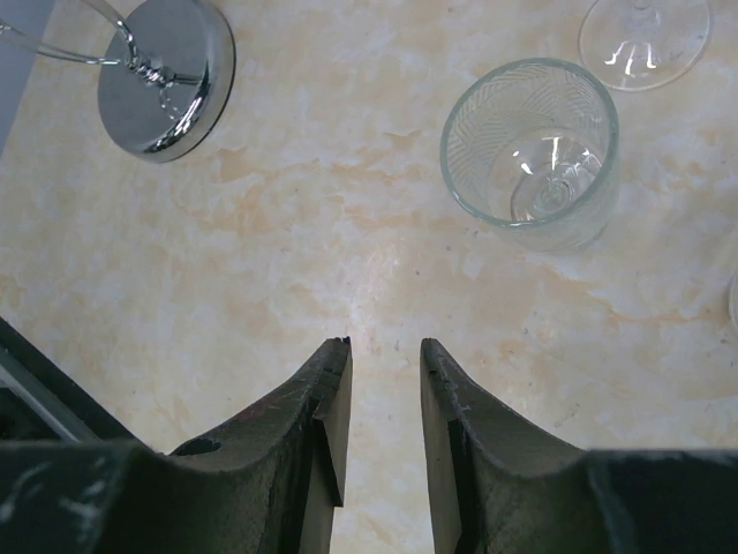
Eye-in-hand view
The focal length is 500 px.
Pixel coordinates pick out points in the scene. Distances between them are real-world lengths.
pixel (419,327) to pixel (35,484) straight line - 29.3 cm
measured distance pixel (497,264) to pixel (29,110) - 53.8 cm
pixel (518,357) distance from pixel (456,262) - 7.0 cm
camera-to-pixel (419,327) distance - 32.1 cm
